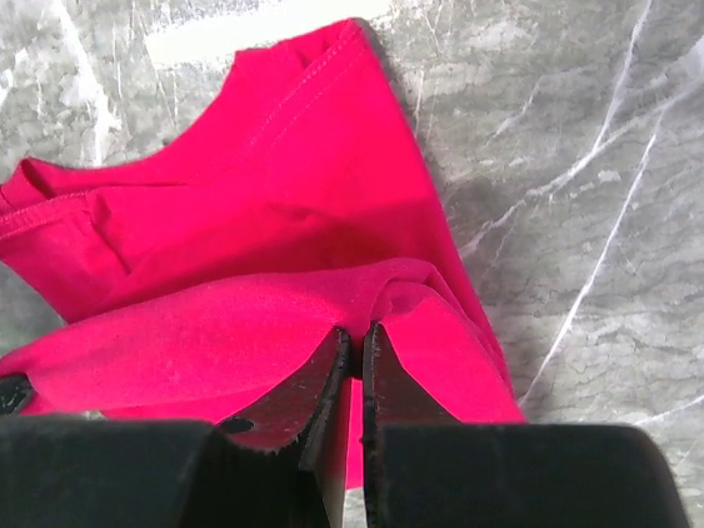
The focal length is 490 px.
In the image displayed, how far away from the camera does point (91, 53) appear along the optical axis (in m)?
0.235

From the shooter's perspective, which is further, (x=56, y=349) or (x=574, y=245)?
(x=56, y=349)

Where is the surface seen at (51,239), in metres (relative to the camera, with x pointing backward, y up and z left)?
(-0.280, 0.013, 0.166)

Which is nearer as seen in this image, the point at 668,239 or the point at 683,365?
the point at 668,239

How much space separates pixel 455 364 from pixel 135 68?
198mm

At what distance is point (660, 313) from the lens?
0.229 meters

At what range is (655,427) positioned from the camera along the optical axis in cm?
26.0

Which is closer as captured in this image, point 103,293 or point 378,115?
point 378,115

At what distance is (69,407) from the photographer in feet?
0.869

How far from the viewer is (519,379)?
26.6 centimetres

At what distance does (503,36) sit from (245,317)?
0.477 ft

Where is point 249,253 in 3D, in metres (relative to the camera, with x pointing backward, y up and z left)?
(-0.253, 0.005, 0.052)

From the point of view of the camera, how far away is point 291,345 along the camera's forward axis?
0.158 meters

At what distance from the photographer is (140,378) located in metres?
0.214

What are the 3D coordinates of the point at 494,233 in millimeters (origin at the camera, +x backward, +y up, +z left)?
(-230, 14, -67)

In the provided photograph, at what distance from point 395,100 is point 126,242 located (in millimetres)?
166

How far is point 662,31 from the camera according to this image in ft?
0.584

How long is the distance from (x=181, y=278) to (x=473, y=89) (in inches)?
6.95

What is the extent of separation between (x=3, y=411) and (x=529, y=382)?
279mm

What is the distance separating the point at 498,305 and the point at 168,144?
18.4 cm

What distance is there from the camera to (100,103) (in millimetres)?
246

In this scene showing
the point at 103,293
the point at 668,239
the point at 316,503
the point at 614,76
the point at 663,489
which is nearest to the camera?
the point at 663,489

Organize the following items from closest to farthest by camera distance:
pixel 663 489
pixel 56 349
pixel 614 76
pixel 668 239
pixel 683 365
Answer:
pixel 663 489
pixel 614 76
pixel 668 239
pixel 683 365
pixel 56 349
